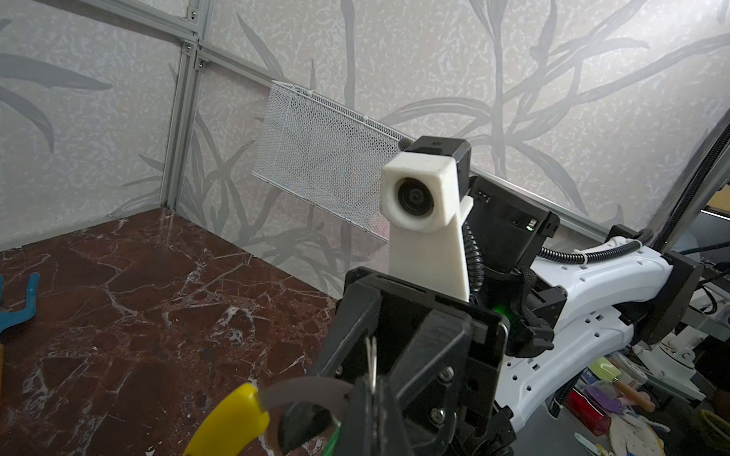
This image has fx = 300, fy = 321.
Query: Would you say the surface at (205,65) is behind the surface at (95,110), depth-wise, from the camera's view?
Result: yes
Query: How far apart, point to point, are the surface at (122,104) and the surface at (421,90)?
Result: My estimate is 59.9 cm.
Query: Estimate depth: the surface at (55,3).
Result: Around 45.8 cm.
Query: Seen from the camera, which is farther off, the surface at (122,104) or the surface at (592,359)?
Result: The surface at (122,104) is deeper.
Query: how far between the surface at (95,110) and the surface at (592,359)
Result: Approximately 88.6 cm.
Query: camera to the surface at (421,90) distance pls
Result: 61.1 cm from the camera.
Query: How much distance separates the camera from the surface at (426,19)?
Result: The surface at (426,19) sits about 57.6 cm away.
